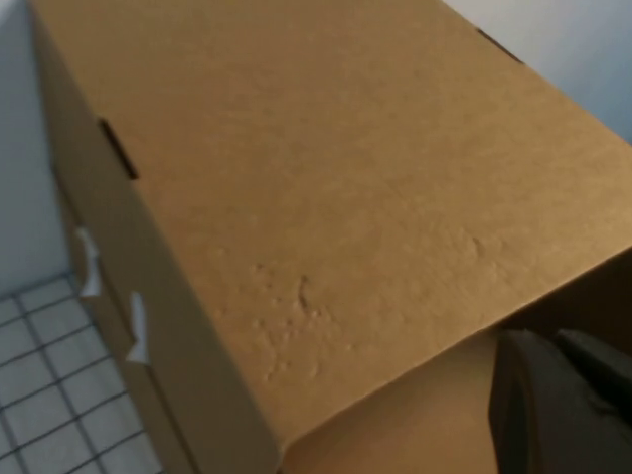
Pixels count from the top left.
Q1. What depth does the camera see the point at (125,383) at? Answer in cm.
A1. Estimated at 50.1 centimetres.

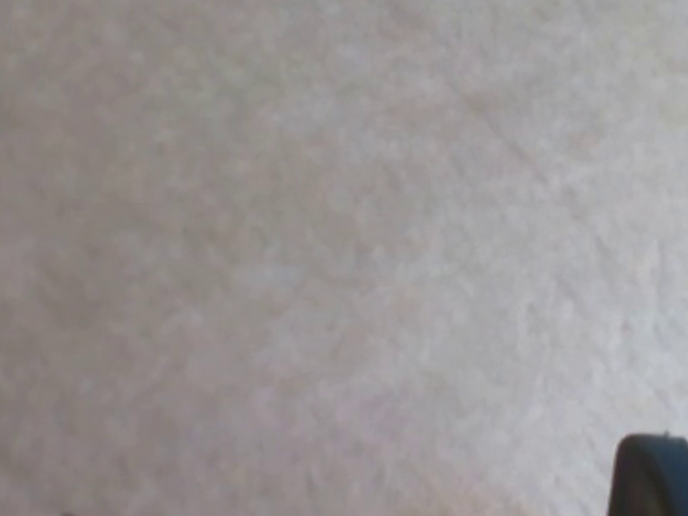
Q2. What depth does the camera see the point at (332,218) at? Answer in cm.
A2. Estimated at 12.7 centimetres.

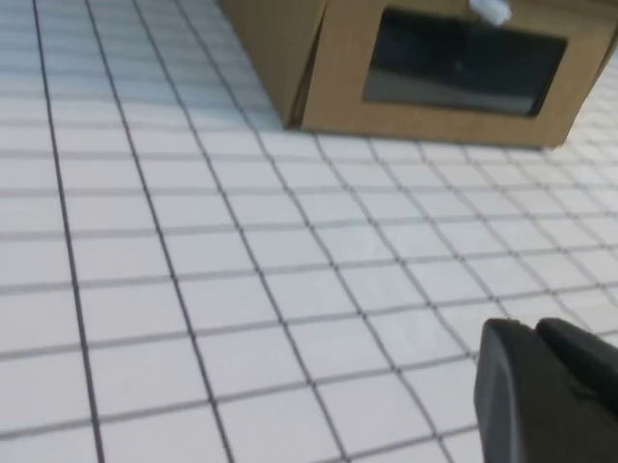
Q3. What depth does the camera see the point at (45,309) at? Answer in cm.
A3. Estimated at 27.4 centimetres.

